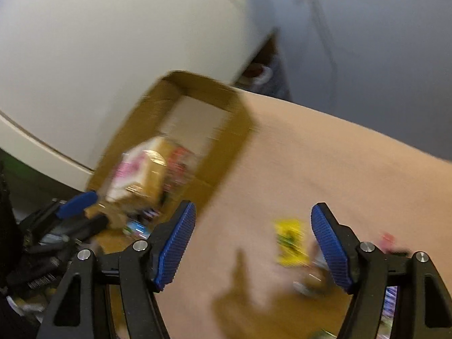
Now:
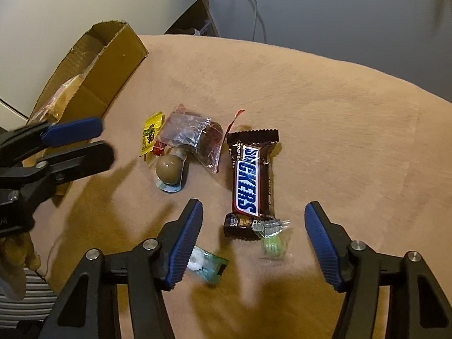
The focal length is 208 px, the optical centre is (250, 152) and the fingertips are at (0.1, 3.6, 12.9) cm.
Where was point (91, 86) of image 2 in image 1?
[203, 174]
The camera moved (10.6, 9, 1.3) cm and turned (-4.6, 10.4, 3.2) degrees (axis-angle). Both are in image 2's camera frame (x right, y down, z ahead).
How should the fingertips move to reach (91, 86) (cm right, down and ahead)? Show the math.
Same point in image 1: (203, 174)
Lens distortion: too large to triangulate
Estimated depth: about 18.5 cm
Right of the camera: about -19.1 cm
Down from the camera: about -7.8 cm
From the fingertips = (right, down, depth) - fingertips = (-19.1, -7.8, 18.5) - (0.1, 3.6, 12.9) = (-19.2, -11.4, 5.6) cm
Would the fingertips close on that exact spot? no
